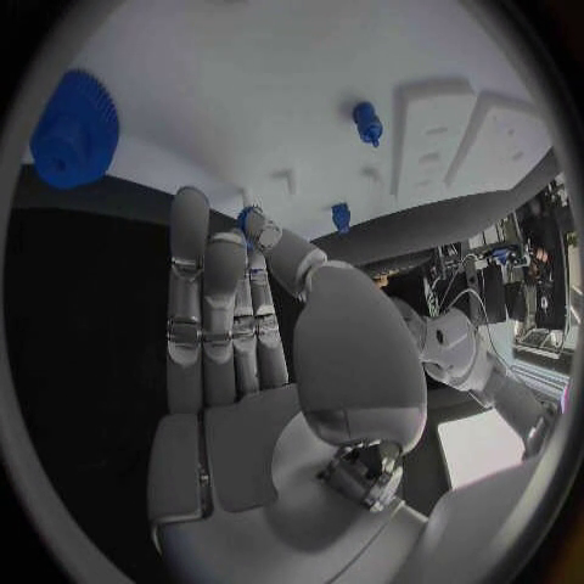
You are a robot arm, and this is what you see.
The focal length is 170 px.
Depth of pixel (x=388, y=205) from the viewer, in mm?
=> Roughly 176 millimetres from the viewpoint.
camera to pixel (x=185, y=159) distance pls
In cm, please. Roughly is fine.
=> That's 8 centimetres.
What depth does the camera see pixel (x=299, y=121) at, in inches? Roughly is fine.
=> Depth: 3 inches.
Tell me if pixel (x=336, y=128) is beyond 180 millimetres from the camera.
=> no
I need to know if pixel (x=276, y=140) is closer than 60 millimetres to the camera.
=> no
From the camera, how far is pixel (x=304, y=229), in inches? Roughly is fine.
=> 9 inches.
